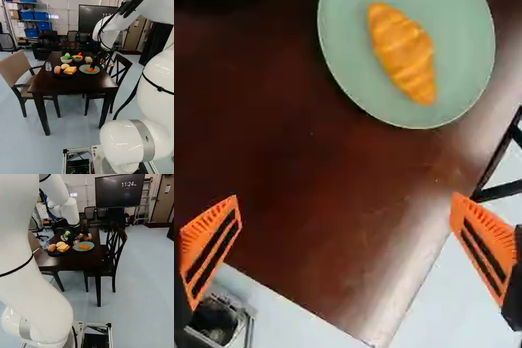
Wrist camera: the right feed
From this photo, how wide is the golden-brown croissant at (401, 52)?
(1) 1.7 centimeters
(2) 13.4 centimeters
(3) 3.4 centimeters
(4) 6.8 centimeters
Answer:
4
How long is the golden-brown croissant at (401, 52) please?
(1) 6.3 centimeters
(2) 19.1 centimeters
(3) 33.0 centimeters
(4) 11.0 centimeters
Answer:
4
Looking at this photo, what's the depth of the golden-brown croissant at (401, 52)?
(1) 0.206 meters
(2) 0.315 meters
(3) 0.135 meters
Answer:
2
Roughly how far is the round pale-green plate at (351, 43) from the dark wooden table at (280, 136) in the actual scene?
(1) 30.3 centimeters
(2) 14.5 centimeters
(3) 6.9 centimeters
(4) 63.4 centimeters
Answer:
2
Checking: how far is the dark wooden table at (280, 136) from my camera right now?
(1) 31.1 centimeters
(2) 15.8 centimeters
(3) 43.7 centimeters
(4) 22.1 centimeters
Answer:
1
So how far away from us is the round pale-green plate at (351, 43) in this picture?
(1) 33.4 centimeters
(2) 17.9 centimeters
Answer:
1
